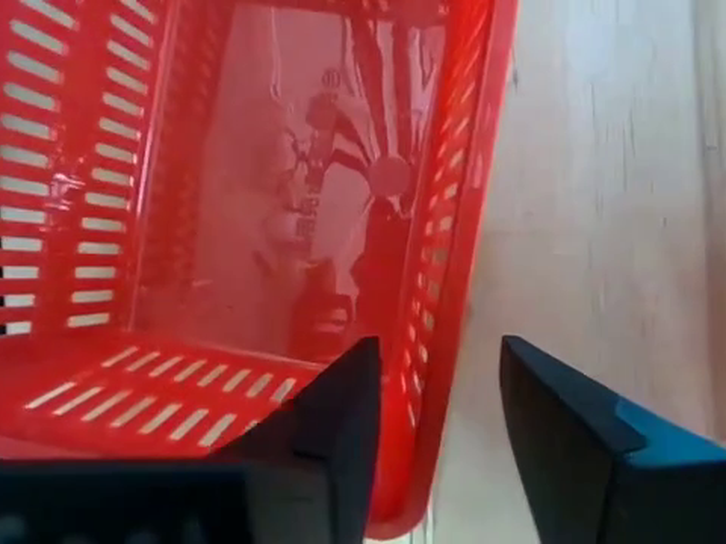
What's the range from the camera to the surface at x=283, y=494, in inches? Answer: 1.6 inches
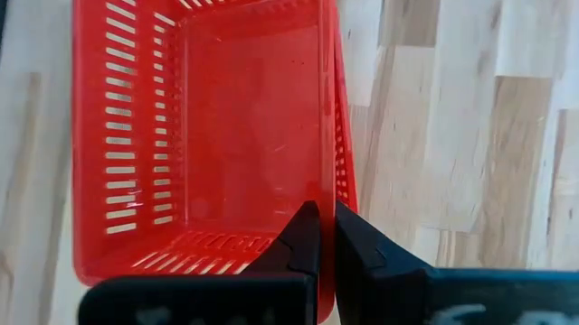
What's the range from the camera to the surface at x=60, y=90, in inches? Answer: 11.0 inches
